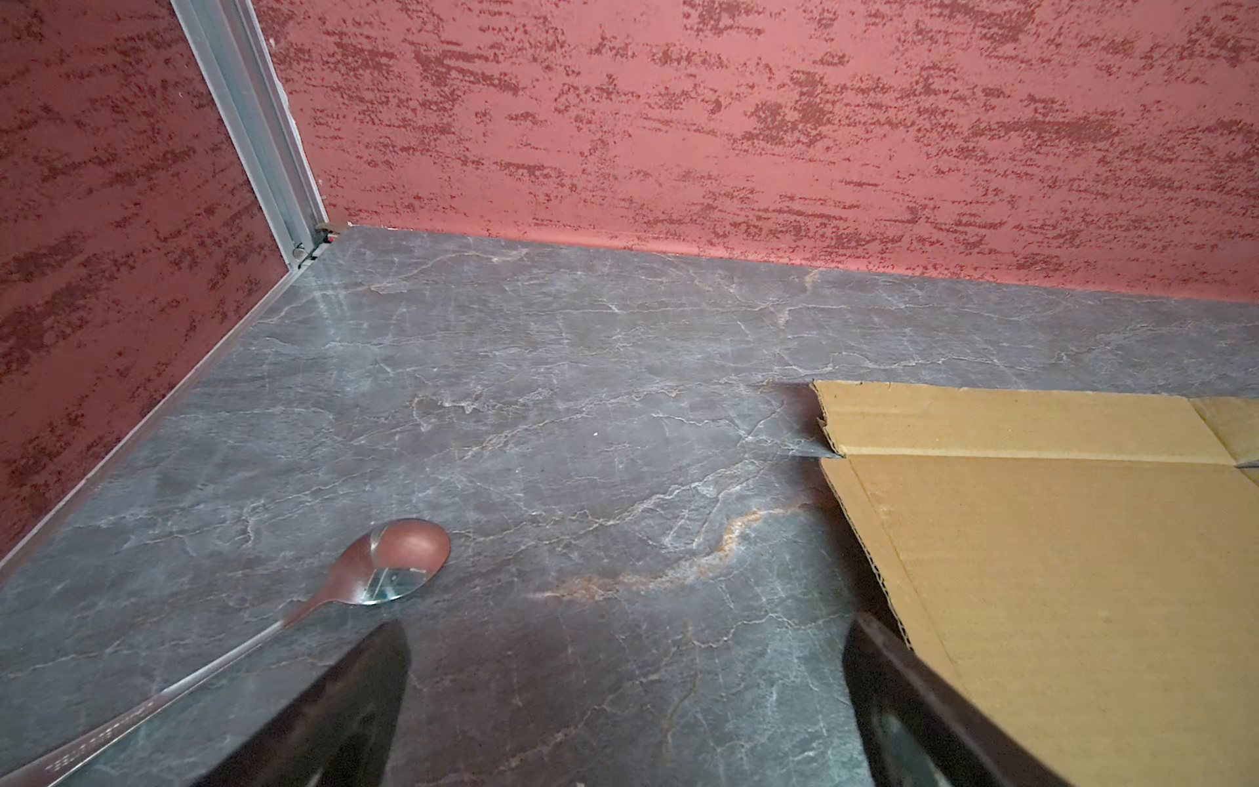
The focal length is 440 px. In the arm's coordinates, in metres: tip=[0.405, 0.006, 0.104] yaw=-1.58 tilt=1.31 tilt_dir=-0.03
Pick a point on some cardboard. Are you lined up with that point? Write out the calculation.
Cardboard: at (1056, 517)
Where the gripper would land, going straight down: (598, 757)
Error right in the picture ~ 0.252 m
Error up in the picture ~ 0.101 m
Picture right, in the arm's axes = (cos(yaw), sin(yaw)) = (cos(-1.58), sin(-1.58)) = (-0.009, -1.000)
Picture up, in the arm's axes = (-sin(yaw), cos(yaw)) = (1.000, -0.009)
Move = error right * picture right + error up * picture up = 0.252 * (-0.009, -1.000) + 0.101 * (1.000, -0.009) = (0.099, -0.253) m
New position = tip + move = (0.405, 0.006) + (0.099, -0.253) = (0.504, -0.247) m
Length of the move = sqrt(0.099**2 + (-0.253)**2) = 0.272 m
Lined up (within 0.02 m)? 0.272 >= 0.02, so no
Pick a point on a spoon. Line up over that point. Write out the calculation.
Spoon: at (395, 555)
Where the gripper would land, going straight down: (598, 757)
Error right in the picture ~ -0.092 m
Error up in the picture ~ 0.064 m
Picture right, in the arm's axes = (cos(yaw), sin(yaw)) = (cos(-1.58), sin(-1.58)) = (-0.009, -1.000)
Picture up, in the arm's axes = (-sin(yaw), cos(yaw)) = (1.000, -0.009)
Move = error right * picture right + error up * picture up = -0.092 * (-0.009, -1.000) + 0.064 * (1.000, -0.009) = (0.065, 0.091) m
New position = tip + move = (0.405, 0.006) + (0.065, 0.091) = (0.470, 0.097) m
Length of the move = sqrt(0.065**2 + 0.091**2) = 0.112 m
Already lined up (within 0.02 m)? 0.112 >= 0.02, so no
